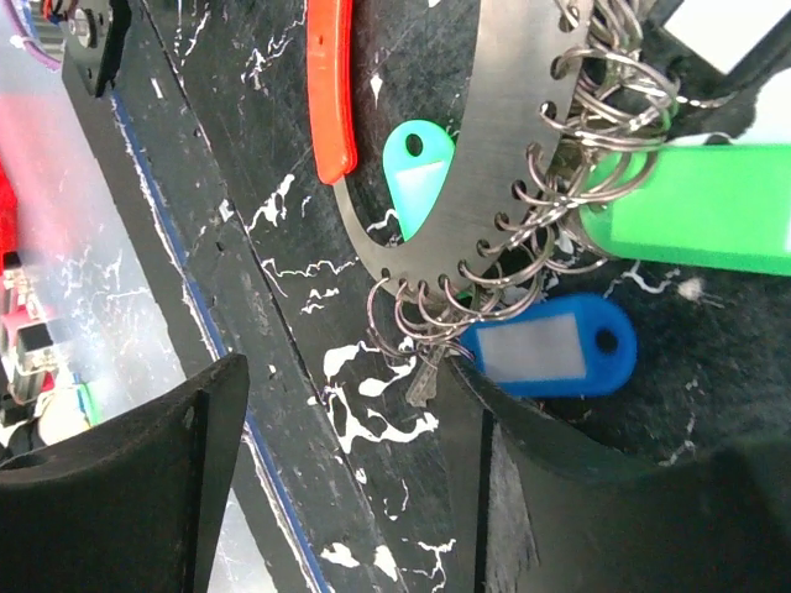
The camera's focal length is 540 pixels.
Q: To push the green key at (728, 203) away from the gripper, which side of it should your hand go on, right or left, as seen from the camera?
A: Left.
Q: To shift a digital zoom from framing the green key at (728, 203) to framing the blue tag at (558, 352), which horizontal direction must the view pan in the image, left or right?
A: Left.
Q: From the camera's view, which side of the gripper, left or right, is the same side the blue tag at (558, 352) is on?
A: Right.
